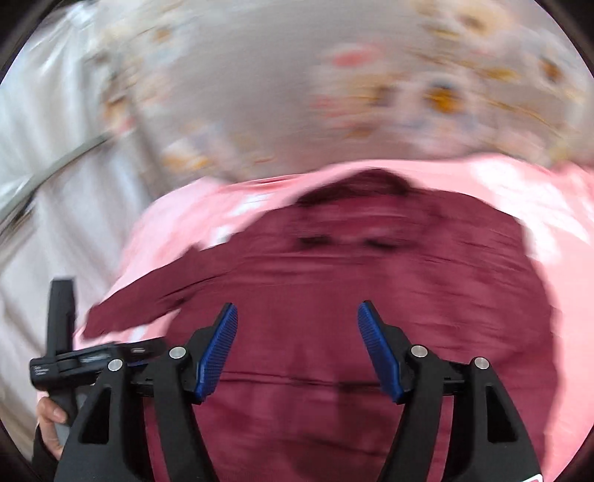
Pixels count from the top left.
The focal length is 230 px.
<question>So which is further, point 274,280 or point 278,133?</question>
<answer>Point 278,133 is further.</answer>
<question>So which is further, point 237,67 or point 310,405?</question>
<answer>Point 237,67 is further.</answer>
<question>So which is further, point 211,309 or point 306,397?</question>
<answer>Point 211,309 is further.</answer>
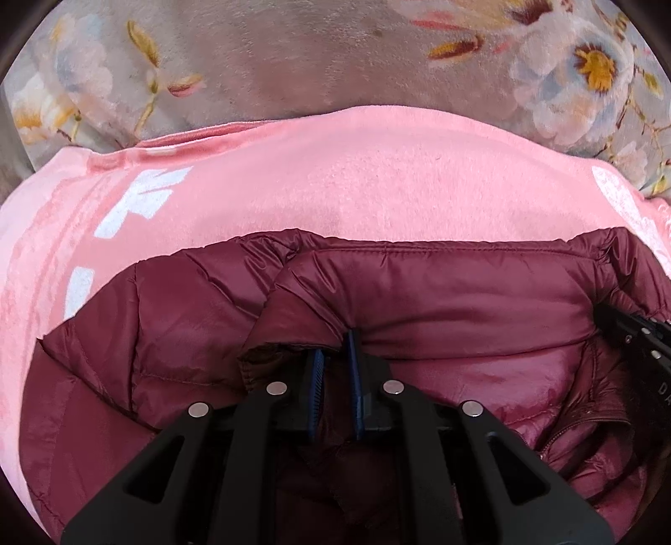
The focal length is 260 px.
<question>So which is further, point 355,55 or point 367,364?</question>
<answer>Point 355,55 is further.</answer>
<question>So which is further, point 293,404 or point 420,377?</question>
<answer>Point 420,377 is further.</answer>
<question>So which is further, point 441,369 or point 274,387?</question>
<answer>Point 441,369 is further.</answer>
